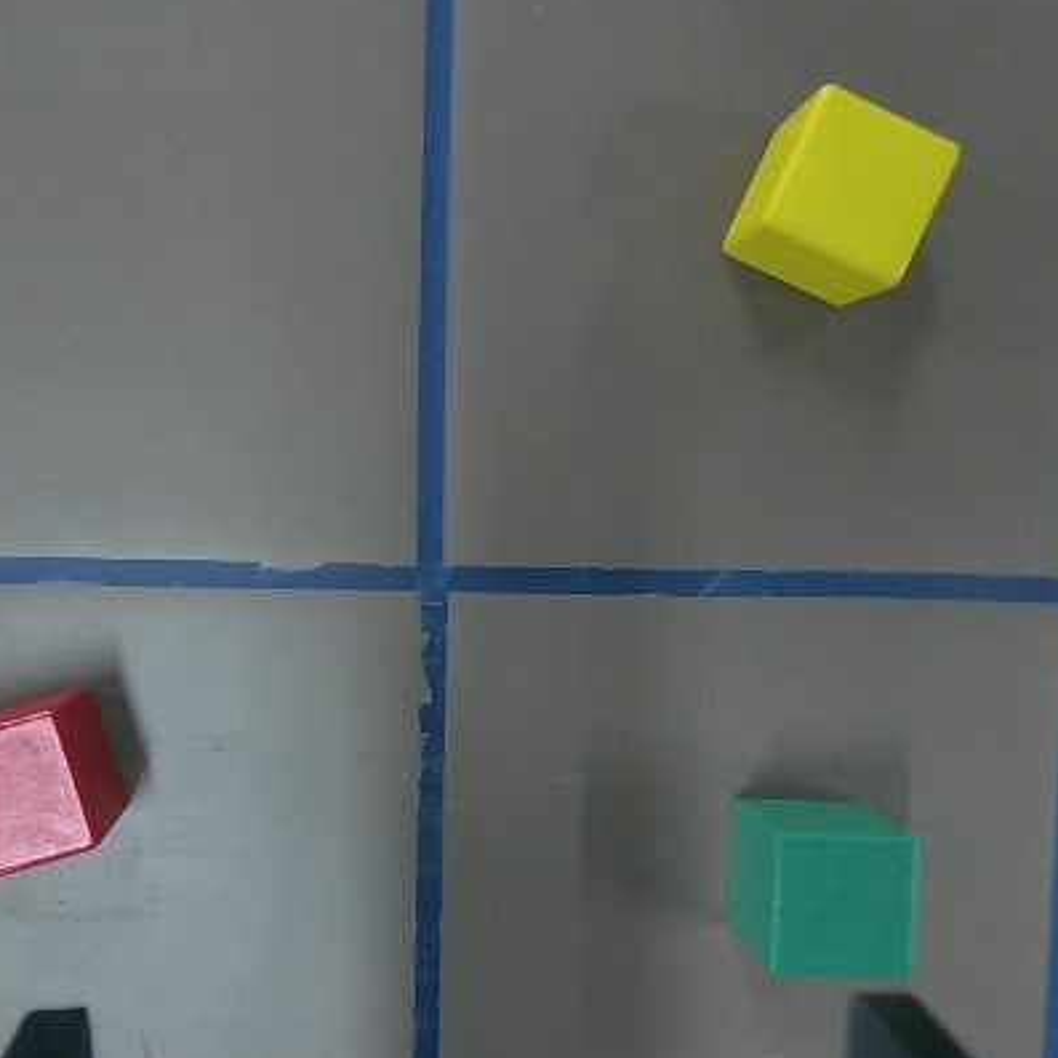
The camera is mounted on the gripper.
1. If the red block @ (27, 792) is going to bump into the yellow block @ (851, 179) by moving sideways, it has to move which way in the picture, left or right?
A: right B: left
A
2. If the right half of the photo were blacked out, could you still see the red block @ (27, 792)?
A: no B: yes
B
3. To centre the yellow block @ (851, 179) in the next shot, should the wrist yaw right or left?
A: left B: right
B
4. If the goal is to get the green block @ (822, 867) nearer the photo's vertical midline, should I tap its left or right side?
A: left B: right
B
